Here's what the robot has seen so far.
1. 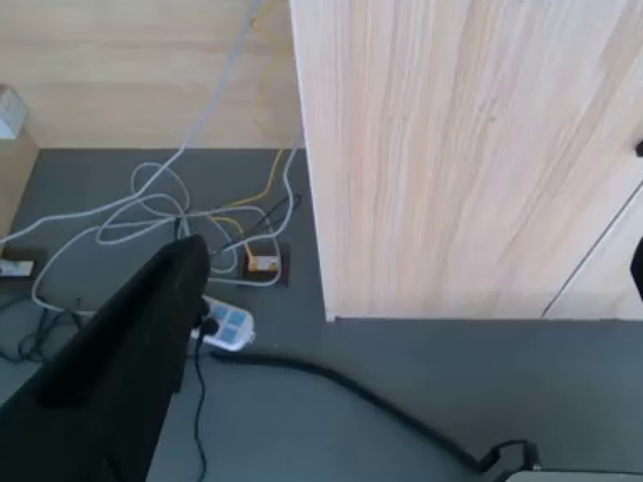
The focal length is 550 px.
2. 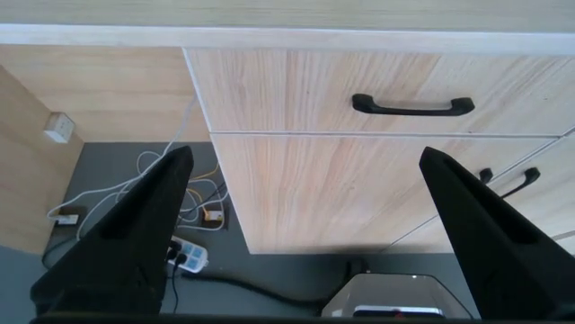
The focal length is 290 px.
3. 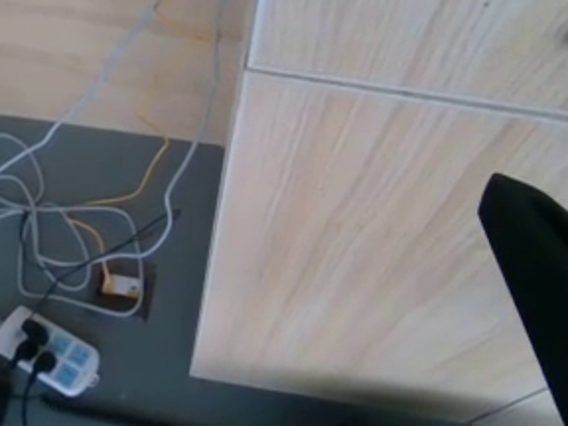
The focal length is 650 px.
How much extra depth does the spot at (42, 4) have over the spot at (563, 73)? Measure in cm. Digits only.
54.0
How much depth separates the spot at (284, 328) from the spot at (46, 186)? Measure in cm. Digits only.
34.7
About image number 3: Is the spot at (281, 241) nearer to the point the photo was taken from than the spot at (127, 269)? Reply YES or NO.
YES
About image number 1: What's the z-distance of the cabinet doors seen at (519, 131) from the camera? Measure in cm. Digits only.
62.3
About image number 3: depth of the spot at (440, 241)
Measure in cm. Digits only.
55.8
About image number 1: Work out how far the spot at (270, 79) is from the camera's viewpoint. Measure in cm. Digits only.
114.4
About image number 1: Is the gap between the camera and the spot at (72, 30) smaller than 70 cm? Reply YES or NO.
NO
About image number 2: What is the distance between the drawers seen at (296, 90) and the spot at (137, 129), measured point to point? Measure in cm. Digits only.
95.1
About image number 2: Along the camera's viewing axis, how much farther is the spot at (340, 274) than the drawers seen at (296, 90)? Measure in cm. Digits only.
71.1
